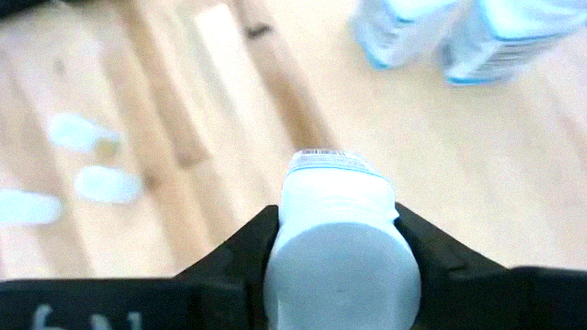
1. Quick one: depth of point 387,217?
I'd estimate 0.089 m.
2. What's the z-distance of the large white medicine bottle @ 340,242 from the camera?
Its depth is about 0.067 m.
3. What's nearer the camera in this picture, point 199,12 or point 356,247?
That would be point 356,247.
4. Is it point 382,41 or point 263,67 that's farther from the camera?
I'd go with point 263,67.
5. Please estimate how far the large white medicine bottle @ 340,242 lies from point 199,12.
About 0.411 m, straight-line.
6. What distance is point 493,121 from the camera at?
Looks like 0.350 m.
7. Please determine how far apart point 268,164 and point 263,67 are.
It comes to 0.122 m.
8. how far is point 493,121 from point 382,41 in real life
Looks like 0.240 m.
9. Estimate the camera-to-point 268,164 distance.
0.351 m or so.
